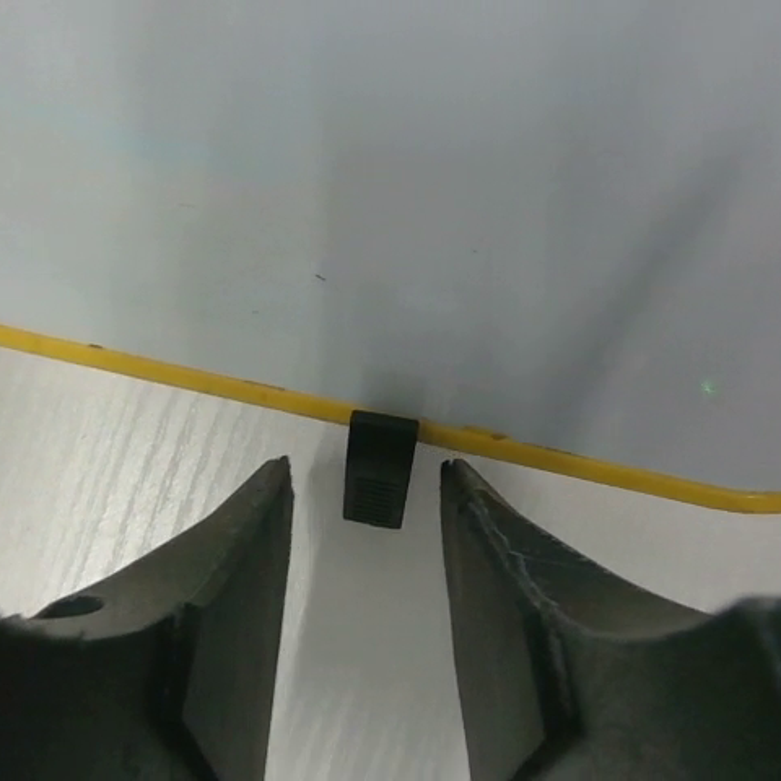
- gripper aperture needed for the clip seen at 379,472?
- 1.4 centimeters
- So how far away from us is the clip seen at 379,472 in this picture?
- 14.6 centimeters
